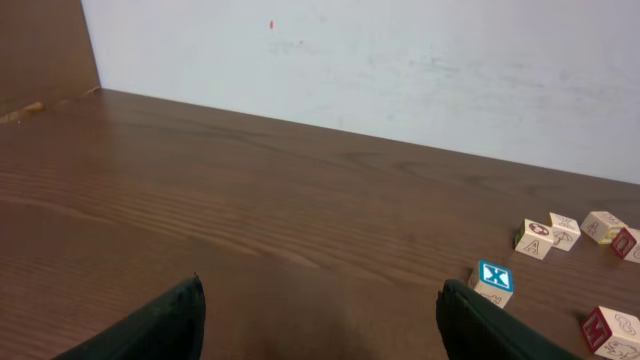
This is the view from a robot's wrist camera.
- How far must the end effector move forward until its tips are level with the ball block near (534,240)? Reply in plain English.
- Looks like 22.6 centimeters.
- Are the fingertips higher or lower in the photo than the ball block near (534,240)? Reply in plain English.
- In the photo, the fingertips appear lower than the ball block near (534,240).
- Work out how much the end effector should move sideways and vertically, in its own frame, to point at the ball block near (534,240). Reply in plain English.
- It's 23.9 centimeters right and 14.8 centimeters down.
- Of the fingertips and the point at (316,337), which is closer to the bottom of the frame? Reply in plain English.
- The point at (316,337) is nearer the bottom of the frame than the fingertips.
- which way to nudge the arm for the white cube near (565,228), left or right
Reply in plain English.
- Hmm, right.
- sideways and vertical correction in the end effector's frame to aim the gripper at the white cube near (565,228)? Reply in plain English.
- You'd move 28.6 centimeters right and 14.4 centimeters down.
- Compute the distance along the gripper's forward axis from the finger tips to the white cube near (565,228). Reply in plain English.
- Still 24.5 centimeters.
